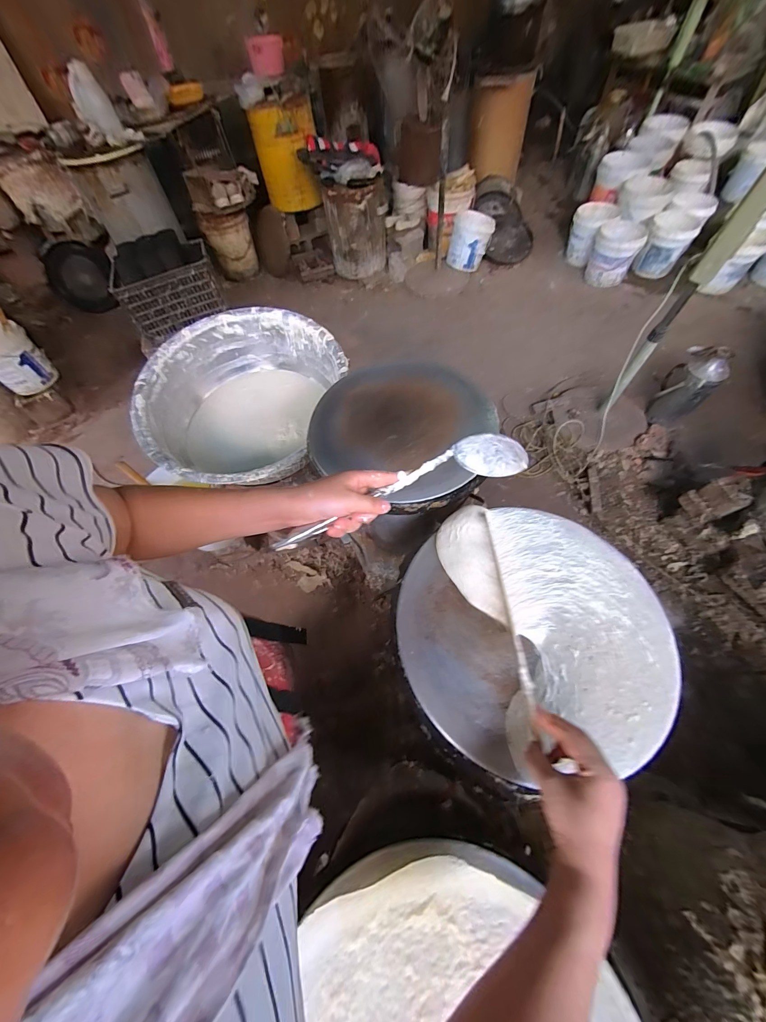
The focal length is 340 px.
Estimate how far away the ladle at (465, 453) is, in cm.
42.6
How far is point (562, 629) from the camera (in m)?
0.467
